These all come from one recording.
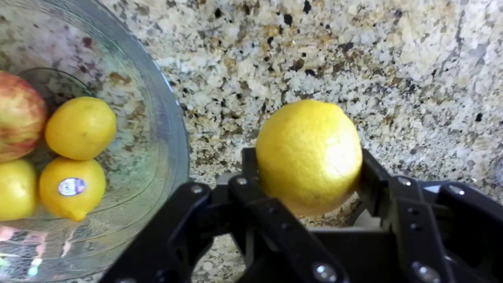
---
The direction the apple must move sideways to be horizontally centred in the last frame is right.
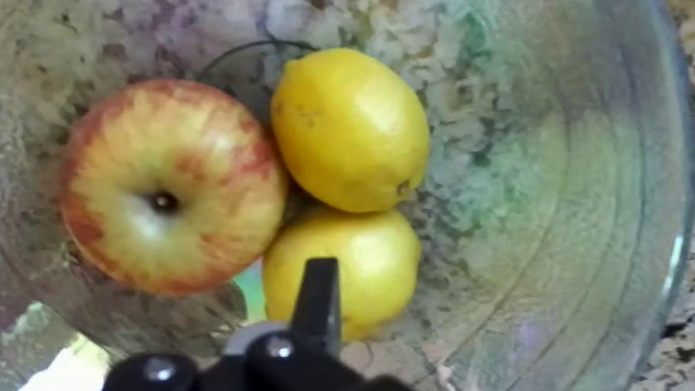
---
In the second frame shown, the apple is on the left.
